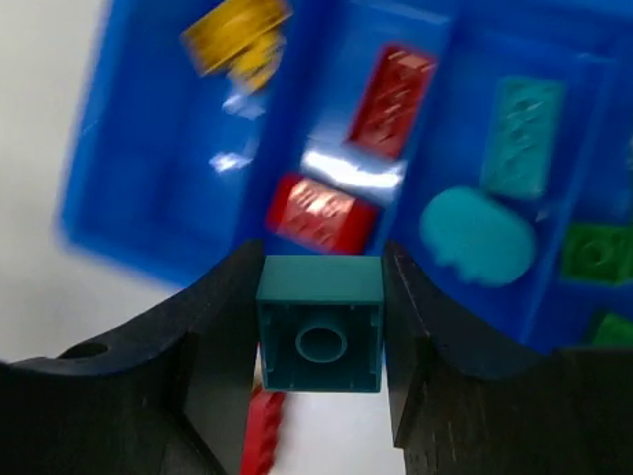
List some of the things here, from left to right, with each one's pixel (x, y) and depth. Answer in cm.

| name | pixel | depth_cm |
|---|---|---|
| yellow toy block | [251, 70] | 32.0 |
| red toy block | [311, 213] | 30.7 |
| red toy block | [386, 116] | 31.3 |
| turquoise round toy block | [484, 242] | 29.3 |
| green toy block | [591, 251] | 29.6 |

